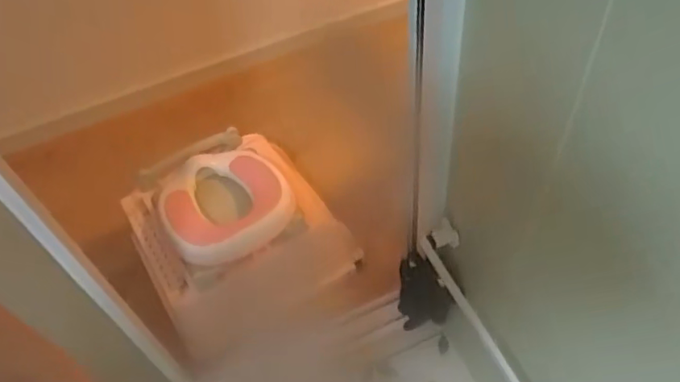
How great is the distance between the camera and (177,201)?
1.277 m

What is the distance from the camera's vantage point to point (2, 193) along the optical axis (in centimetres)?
63.8

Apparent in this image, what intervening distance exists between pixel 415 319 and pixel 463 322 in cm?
10.9

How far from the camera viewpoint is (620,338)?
0.700 metres

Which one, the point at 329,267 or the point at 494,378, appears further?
the point at 329,267

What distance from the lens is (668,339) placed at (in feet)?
2.158

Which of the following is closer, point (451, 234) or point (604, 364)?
point (604, 364)

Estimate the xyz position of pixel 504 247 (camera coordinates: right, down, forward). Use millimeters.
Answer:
(253, 86, 860)

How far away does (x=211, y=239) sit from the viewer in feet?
3.896

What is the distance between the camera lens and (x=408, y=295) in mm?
1276

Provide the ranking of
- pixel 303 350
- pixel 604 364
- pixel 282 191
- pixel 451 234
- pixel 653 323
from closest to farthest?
pixel 653 323
pixel 604 364
pixel 451 234
pixel 282 191
pixel 303 350

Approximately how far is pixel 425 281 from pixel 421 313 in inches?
2.99

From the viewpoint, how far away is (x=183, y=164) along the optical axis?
130.2 centimetres

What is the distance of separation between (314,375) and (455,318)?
0.348m

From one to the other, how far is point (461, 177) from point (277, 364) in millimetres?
634

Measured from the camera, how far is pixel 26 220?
68.4cm

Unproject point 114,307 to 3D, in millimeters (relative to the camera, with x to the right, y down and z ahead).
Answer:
(-355, 184, 882)

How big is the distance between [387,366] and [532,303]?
1.777 feet

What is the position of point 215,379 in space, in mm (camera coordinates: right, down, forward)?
(-275, 415, 1235)

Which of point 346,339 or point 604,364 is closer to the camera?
point 604,364

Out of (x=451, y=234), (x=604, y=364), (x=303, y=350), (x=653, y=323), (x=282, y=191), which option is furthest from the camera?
(x=303, y=350)

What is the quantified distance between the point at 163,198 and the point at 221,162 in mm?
158

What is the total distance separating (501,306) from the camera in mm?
899
